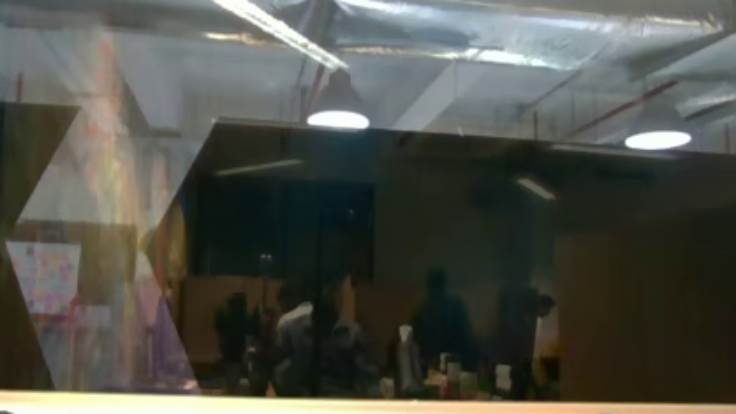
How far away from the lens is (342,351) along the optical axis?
87.6cm

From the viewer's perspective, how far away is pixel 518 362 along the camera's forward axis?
94.3 cm

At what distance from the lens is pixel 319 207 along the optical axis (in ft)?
2.99

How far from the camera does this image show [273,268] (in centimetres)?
87.5

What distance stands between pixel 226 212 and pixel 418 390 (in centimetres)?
40.9

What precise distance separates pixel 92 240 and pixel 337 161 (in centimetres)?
40.1

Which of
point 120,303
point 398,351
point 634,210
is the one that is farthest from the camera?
point 634,210

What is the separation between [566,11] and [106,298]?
94.1 cm

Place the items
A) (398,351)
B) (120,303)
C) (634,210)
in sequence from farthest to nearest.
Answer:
(634,210) → (398,351) → (120,303)

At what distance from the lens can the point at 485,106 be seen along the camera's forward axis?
3.371ft

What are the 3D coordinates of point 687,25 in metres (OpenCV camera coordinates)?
(0.591, -0.336, 1.167)

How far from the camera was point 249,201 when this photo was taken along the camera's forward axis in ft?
2.91

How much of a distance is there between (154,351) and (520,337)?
0.58m

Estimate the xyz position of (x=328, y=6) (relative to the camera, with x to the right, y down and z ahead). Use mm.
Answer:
(-71, -340, 992)

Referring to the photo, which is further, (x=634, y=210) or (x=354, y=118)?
(x=634, y=210)

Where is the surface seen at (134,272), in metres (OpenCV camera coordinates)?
(-0.353, 0.098, 0.823)

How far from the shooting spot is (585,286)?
99.7cm

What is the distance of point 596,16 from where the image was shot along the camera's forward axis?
3.686ft

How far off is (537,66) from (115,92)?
725 millimetres

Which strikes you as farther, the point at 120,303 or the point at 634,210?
the point at 634,210

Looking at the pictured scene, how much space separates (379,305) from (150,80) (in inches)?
20.08

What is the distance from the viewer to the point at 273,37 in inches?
37.66

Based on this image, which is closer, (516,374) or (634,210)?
(516,374)
